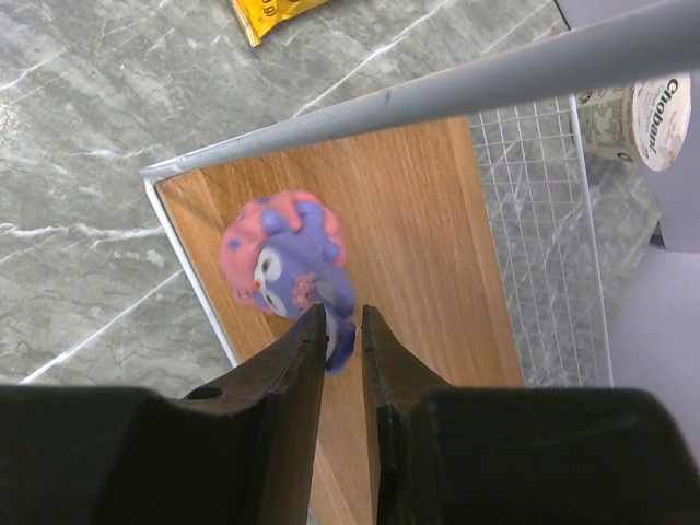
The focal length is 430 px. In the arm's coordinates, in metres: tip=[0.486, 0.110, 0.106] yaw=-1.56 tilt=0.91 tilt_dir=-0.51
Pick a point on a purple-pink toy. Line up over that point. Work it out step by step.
Purple-pink toy: pixel (282, 246)
Where the gripper would land: (342, 313)
Error right in the image ≈ -0.012 m
Error up in the image ≈ 0.022 m
Image right, in the arm's axes = (cos(yaw), sin(yaw)) = (cos(-1.56), sin(-1.56)) = (0.011, -1.000)
Image up, in the arm's axes = (-sin(yaw), cos(yaw)) = (1.000, 0.011)
Move = error right × image right + error up × image up = -0.012 × (0.011, -1.000) + 0.022 × (1.000, 0.011) = (0.022, 0.012) m
New position = tip + move = (0.486, 0.110) + (0.022, 0.012) = (0.508, 0.122) m
Distance to move = √(0.022² + 0.012²) = 0.025 m
Lined up already (within 0.02 m)? 0.025 ≥ 0.02, so no
